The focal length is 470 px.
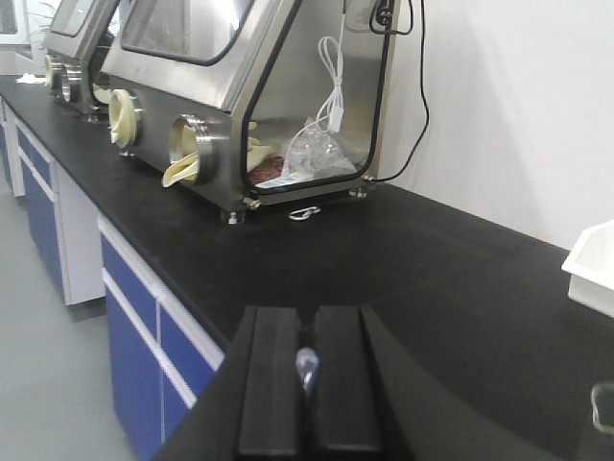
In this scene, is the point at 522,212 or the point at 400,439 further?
the point at 522,212

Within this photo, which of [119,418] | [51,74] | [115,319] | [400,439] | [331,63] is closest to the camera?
[400,439]

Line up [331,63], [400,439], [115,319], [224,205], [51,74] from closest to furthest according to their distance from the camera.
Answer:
[400,439] → [224,205] → [331,63] → [115,319] → [51,74]

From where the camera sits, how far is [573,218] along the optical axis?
941 mm

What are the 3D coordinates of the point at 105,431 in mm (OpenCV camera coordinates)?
(-580, 619, 1369)

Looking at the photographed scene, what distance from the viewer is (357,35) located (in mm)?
1010

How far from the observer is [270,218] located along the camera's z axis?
3.285 ft

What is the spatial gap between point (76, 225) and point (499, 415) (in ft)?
5.414

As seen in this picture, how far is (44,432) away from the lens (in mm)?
1353

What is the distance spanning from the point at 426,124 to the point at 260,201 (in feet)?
1.604

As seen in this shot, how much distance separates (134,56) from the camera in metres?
1.158

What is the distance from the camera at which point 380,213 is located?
1.073 m

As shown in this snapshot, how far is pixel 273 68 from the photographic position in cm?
93.5

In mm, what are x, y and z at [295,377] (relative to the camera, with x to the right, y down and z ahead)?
(-2, 31, 91)

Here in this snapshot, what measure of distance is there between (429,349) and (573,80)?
618 millimetres

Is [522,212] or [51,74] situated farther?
[51,74]

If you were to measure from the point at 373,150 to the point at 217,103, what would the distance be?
16.41 inches

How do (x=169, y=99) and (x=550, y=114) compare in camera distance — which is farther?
(x=169, y=99)

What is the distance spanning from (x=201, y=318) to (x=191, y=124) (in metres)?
0.434

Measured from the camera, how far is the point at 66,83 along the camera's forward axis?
1820 mm

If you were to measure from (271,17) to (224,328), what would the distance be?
1.806 ft

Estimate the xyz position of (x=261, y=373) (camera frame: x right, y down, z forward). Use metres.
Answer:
(-0.009, 0.030, 0.092)

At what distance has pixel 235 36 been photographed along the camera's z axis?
86.4 cm
